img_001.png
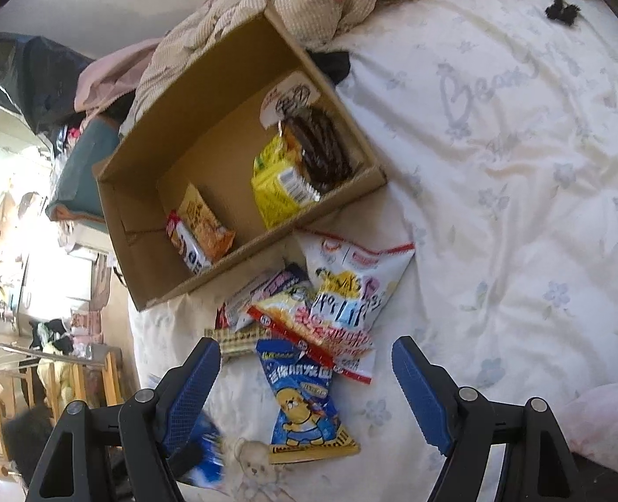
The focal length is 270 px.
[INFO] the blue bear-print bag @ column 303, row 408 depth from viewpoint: 18.5 centimetres.
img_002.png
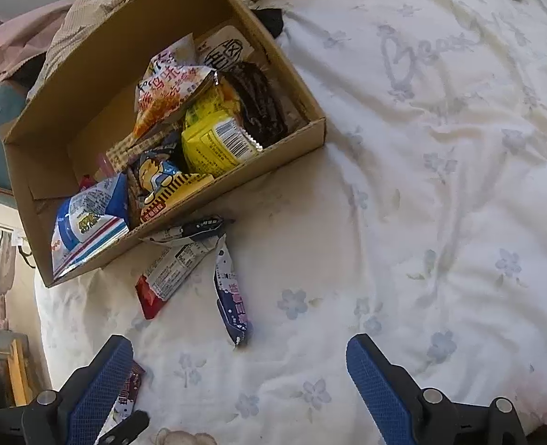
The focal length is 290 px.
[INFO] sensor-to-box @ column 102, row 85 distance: 24.4 centimetres.
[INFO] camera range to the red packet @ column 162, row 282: 24.1 centimetres.
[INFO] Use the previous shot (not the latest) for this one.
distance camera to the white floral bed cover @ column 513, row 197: 16.1 centimetres.
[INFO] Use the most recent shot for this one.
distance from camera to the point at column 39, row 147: 25.1 centimetres.
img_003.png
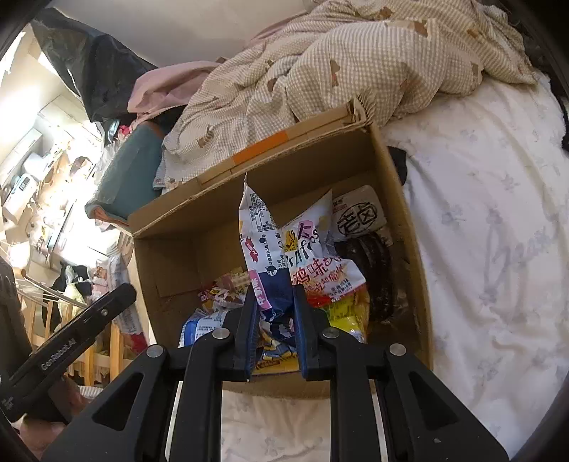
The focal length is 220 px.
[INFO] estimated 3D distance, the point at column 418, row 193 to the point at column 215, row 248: 27.3 centimetres.
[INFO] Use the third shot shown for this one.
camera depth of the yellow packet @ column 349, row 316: 16.0 centimetres.
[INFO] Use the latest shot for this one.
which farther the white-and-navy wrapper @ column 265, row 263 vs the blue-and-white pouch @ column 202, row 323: The blue-and-white pouch.
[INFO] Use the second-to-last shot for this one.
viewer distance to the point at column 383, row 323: 17.3 centimetres.
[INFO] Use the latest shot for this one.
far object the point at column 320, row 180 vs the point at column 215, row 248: The point at column 215, row 248.
